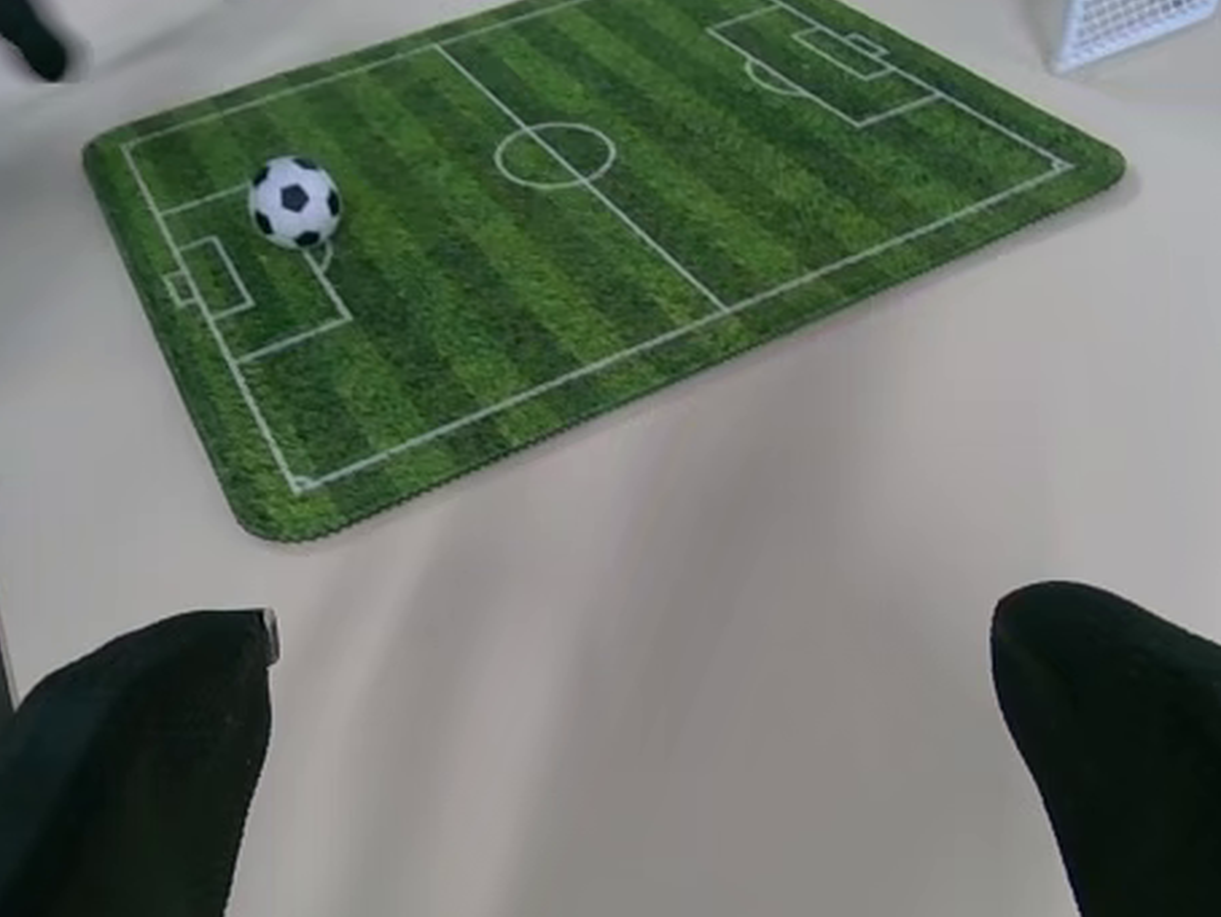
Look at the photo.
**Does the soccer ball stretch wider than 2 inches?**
no

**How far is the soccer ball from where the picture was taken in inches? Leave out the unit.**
10.6

